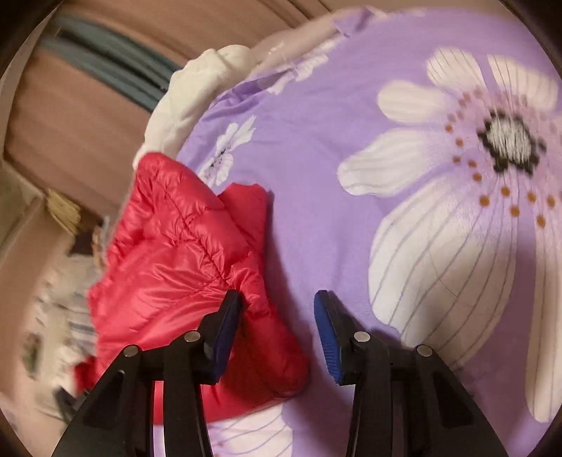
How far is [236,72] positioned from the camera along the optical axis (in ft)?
1.431

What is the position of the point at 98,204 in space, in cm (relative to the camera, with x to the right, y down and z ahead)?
(-146.2, -30.0, 127.1)

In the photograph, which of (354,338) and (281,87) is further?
(281,87)

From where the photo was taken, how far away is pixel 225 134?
483 millimetres

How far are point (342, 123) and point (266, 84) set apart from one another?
0.347 metres

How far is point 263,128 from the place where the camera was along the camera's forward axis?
0.329m

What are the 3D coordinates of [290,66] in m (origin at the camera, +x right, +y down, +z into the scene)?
(0.025, -0.383, 0.361)

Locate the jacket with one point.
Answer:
(183,267)

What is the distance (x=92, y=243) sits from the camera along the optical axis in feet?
2.214

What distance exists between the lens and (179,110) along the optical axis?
0.481 m

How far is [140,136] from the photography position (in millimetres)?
1090

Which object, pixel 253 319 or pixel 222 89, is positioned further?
pixel 222 89

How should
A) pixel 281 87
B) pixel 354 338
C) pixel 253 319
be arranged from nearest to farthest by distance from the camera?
pixel 354 338
pixel 253 319
pixel 281 87

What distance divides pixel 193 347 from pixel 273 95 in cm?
47.8

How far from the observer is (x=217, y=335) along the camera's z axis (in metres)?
0.075

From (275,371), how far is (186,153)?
586 millimetres

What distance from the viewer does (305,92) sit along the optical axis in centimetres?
28.2
